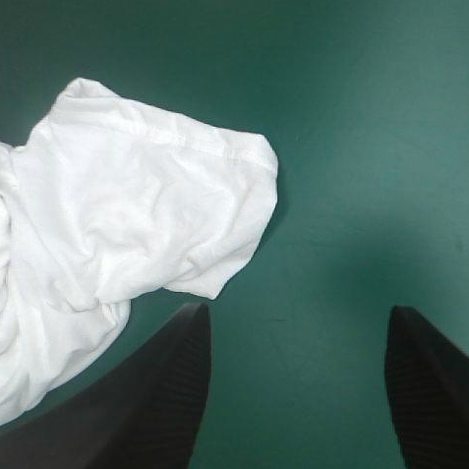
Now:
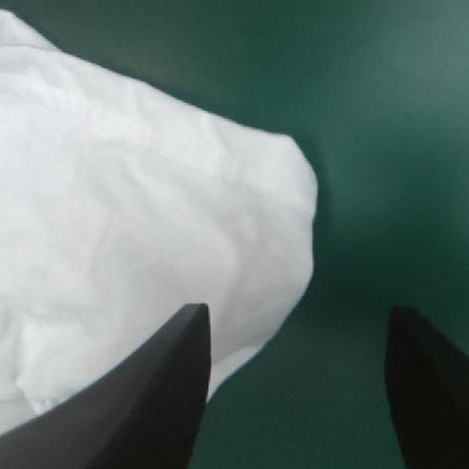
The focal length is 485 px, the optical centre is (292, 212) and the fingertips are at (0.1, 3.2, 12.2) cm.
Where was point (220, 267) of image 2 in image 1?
[226, 203]
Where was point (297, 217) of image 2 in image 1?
[268, 173]
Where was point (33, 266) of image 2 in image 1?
[115, 213]
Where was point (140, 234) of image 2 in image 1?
[180, 190]
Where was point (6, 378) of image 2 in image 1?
[91, 288]
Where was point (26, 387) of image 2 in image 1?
[102, 295]
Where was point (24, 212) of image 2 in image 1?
[108, 187]
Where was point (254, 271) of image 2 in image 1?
[245, 203]
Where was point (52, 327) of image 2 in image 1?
[125, 250]
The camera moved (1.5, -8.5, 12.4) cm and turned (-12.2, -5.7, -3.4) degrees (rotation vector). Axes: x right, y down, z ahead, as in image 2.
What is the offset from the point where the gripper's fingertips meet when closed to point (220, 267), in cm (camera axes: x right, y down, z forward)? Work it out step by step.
Same point in image 1: (226, 203)
Lens distortion: small
Without the rotation = (226, 203) rotated by (12.2, 5.7, 3.4) degrees = (277, 96)
Disparity in y = 96 − 267 = -171 px
Pixels from centre = 96 − 212 = -116 px
Depth = (focal length × move down − pixels from centre × move ahead) / disparity = (485 × (-8.5) − (-116) × 12.4) / (-171) = (-4122.5 − (-1438.4)) / (-171) = -2684.1 / (-171) = 15.7 cm
Right of the camera = (x − centre x) × depth / focal length = (220 − 292) × 15.7 / 485 = -2.3 cm
Down from the camera = (y − centre y) × depth / focal length = (267 − 212) × 15.7 / 485 = 1.8 cm
From the fingertips = (right, down, depth) − fingertips = (-2.3, 1.8, 15.7) − (0.1, 3.2, 12.2) = (-2.4, -1.4, 3.5) cm
Between the fingers? no
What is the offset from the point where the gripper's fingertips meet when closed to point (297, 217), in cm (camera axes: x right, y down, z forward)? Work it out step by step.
Same point in image 1: (268, 173)
Lens distortion: small
Without the rotation = (268, 173) rotated by (12.2, 5.7, 3.4) degrees = (322, 66)
Disparity in y = 66 − 217 = -151 px
Pixels from centre = 66 − 212 = -146 px
Depth = (focal length × move down − pixels from centre × move ahead) / disparity = (485 × (-8.5) − (-146) × 12.4) / (-151) = (-4122.5 − (-1810.4)) / (-151) = -2312.1 / (-151) = 15.3 cm
Right of the camera = (x − centre x) × depth / focal length = (297 − 292) × 15.3 / 485 = 0.2 cm
Down from the camera = (y − centre y) × depth / focal length = (217 − 212) × 15.3 / 485 = 0.2 cm
From the fingertips = (right, down, depth) − fingertips = (0.2, 0.2, 15.3) − (0.1, 3.2, 12.2) = (0.1, -3.0, 3.1) cm
Between the fingers? no
